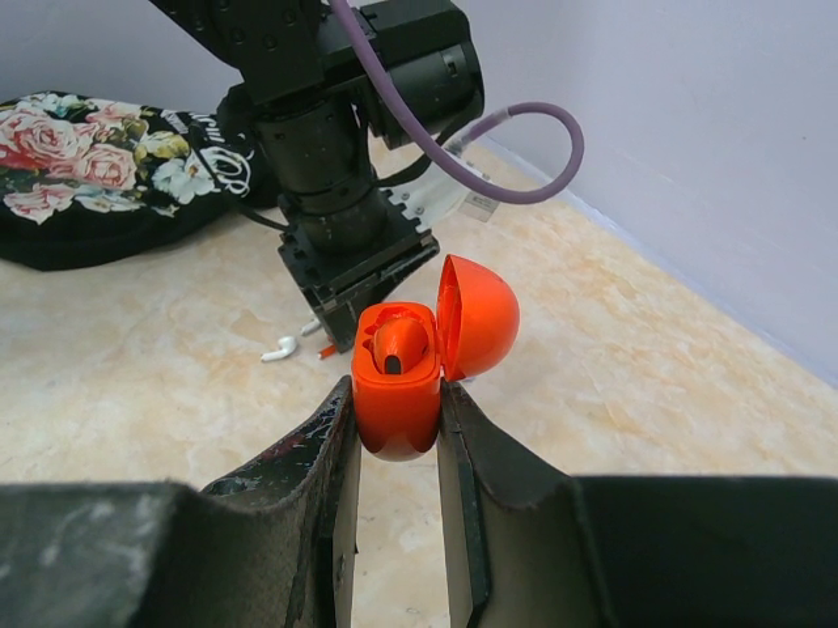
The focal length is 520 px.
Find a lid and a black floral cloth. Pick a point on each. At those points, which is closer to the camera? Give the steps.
Lid: at (478, 317), depth ≈ 11.3 cm
Black floral cloth: at (106, 183), depth ≈ 48.3 cm
Compare the depths: 11.3 < 48.3
Answer: lid
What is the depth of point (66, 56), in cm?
55.4
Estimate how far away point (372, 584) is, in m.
0.301
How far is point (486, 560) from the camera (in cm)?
6.1
